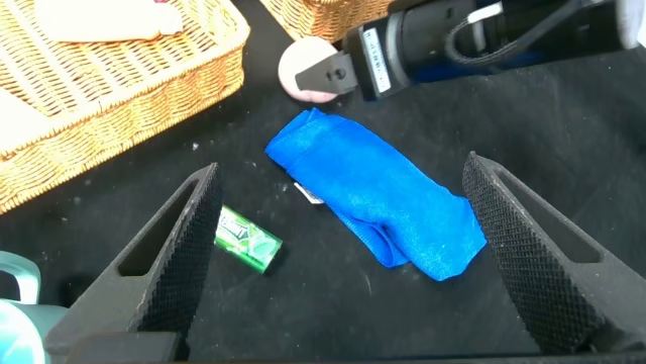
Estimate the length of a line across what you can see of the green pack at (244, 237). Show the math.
Physical size ≈ 2.9 cm
Edges: (234, 255), (253, 223)
Size in pixels = √((253 - 234)² + (255 - 223)²) = 37 px
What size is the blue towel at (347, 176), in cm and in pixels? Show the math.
Physical size ≈ 19.7 cm
Edges: (282, 130), (468, 263)
Size in pixels = √((468 - 282)² + (263 - 130)²) = 229 px
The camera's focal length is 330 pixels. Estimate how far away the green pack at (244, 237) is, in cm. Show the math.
Depth = focal length · physical size / size in pixels = 330 · 2.9 / 37 = 25.9 cm
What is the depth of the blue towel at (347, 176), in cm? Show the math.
Depth = focal length · physical size / size in pixels = 330 · 19.7 / 229 = 28.4 cm
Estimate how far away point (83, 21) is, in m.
0.299
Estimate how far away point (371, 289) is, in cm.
28.9
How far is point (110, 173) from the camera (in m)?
0.278
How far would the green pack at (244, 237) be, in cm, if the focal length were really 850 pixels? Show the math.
Depth = focal length · physical size / size in pixels = 850 · 2.9 / 37 = 66.6 cm
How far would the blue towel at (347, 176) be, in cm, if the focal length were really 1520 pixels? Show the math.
Depth = focal length · physical size / size in pixels = 1520 · 19.7 / 229 = 130.8 cm
